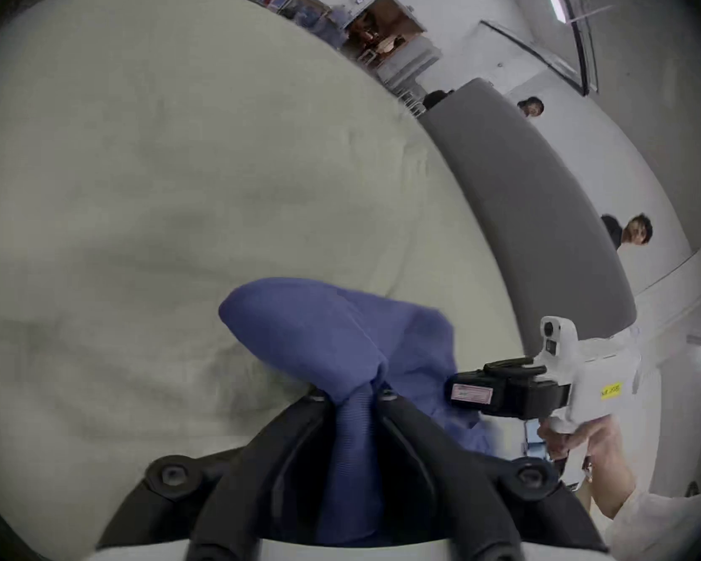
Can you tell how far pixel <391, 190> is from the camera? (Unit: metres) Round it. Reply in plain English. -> Pixel <391, 190> is at a depth of 0.38 m.
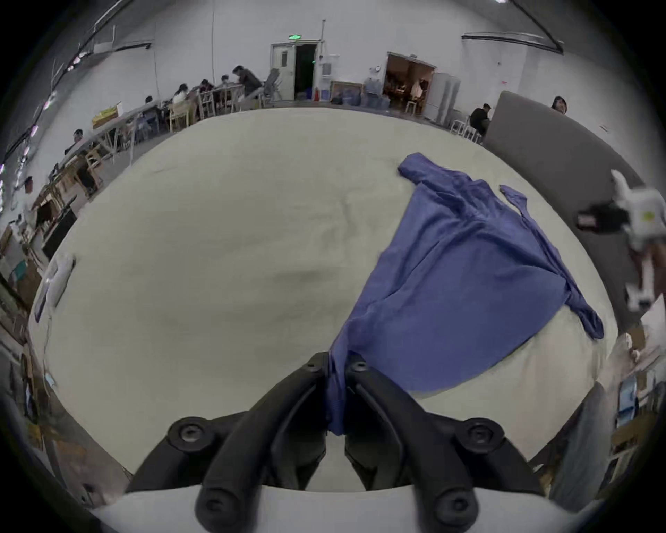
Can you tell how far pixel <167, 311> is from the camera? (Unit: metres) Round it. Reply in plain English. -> Pixel <167, 311> is at a depth of 0.18 m.
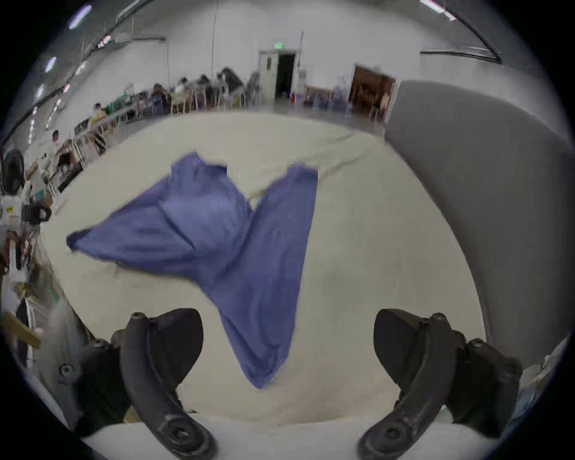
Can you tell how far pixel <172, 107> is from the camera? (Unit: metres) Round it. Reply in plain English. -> Pixel <172, 107> is at a depth of 3.51 m.
